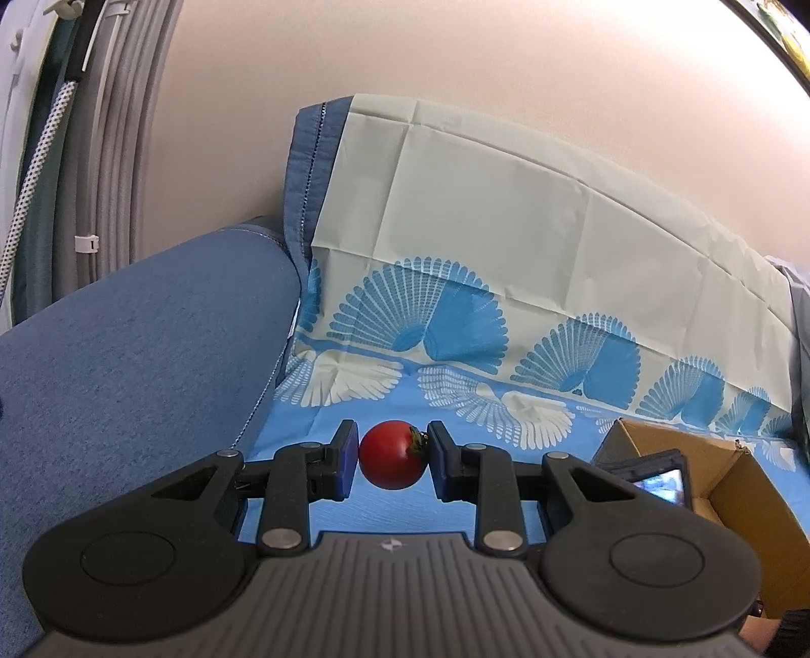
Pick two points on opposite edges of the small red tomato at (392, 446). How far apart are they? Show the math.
Actual size ≈ 2.7 cm
Edge pixels: (392, 420), (392, 490)
Apparent size = 490 − 420 = 70 px
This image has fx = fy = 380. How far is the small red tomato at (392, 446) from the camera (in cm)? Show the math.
Depth = focal length × actual size ÷ apparent size = 380 × 2.7 ÷ 70 = 14.7 cm
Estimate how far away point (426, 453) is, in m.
0.136
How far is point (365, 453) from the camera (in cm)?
13.8
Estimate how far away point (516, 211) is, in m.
0.530
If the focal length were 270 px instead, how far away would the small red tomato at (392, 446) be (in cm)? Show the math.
Depth = focal length × actual size ÷ apparent size = 270 × 2.7 ÷ 70 = 10.4 cm
